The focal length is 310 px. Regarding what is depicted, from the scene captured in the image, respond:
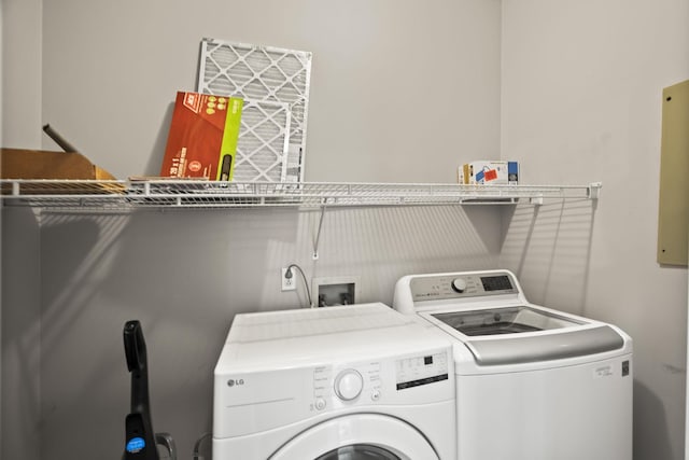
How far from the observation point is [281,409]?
0.77m

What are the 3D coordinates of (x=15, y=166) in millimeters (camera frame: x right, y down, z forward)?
(-914, -176, 864)

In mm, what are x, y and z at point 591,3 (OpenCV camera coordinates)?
(1003, -918, 1263)

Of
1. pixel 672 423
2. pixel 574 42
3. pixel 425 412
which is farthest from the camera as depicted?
pixel 574 42

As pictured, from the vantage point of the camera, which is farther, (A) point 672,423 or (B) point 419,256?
(B) point 419,256

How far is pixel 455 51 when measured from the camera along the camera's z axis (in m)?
1.67

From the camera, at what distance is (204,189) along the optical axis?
103 centimetres

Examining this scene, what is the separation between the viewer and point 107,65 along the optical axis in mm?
1225

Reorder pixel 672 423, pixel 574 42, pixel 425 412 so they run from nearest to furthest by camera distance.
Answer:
pixel 425 412 < pixel 672 423 < pixel 574 42

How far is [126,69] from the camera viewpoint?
1.24 m

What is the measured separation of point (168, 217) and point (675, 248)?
1.83 metres

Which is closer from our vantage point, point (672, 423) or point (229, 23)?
point (672, 423)

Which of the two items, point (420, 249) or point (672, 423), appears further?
point (420, 249)

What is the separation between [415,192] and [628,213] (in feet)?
2.59

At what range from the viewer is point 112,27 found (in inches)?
48.4

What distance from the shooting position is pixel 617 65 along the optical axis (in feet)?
3.86

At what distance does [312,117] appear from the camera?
1456 mm

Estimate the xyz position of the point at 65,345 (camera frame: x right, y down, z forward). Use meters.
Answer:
(-1.07, 0.44, 1.19)

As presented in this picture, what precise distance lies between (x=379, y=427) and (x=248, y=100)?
1282mm

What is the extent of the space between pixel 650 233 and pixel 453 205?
765mm

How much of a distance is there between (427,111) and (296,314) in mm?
1205

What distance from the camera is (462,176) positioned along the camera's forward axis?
1.59 metres

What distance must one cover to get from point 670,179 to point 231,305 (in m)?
1.67
